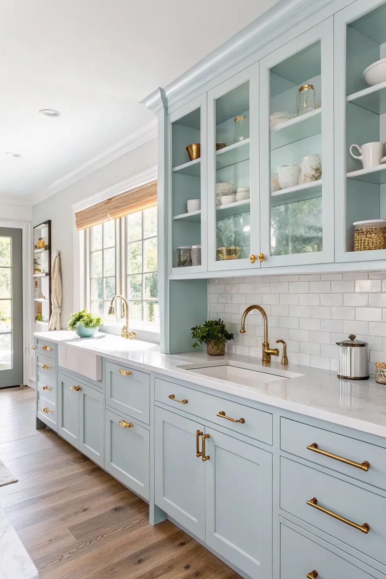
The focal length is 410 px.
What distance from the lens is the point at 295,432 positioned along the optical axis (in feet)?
4.82

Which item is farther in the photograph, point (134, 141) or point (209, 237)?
point (134, 141)

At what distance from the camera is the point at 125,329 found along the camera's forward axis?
11.5 feet

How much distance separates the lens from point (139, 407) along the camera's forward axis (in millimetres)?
2386

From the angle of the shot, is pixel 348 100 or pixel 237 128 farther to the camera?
pixel 237 128

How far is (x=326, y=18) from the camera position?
1695mm

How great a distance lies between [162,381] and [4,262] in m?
4.27

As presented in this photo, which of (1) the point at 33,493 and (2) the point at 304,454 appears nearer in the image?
(2) the point at 304,454

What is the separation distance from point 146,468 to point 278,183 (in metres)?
1.72

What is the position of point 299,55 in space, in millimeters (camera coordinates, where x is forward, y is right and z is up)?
(1850, 483, 1060)

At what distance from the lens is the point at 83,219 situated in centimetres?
425

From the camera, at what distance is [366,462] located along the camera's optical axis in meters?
1.25

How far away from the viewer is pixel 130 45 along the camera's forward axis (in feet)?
7.06

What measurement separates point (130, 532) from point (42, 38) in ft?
8.64

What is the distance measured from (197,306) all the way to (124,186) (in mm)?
1403

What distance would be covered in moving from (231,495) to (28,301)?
4676 millimetres

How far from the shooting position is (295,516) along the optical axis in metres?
1.47

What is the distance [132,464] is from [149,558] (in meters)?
0.56

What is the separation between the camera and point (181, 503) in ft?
6.75

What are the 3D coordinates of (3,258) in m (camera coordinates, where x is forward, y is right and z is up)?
(5.58, -2.59, 0.42)

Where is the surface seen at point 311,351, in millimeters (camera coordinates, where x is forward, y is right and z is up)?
(2153, 629, -330)

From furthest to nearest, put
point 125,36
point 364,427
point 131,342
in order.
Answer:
point 131,342
point 125,36
point 364,427

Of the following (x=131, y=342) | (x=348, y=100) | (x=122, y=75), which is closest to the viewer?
(x=348, y=100)
